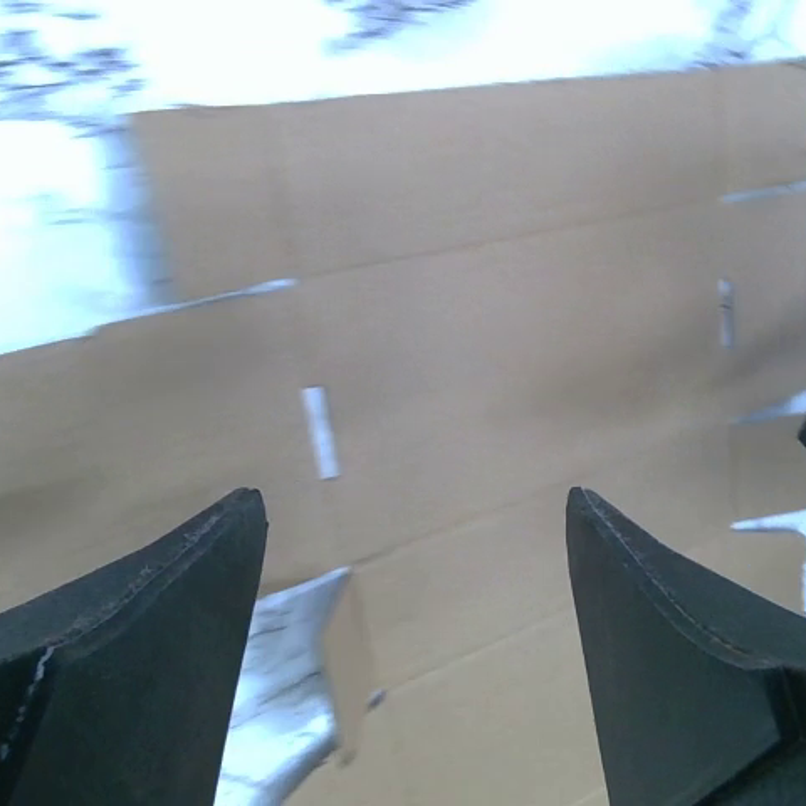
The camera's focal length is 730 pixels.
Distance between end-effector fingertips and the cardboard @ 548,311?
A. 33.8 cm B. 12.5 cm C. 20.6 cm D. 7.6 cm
B
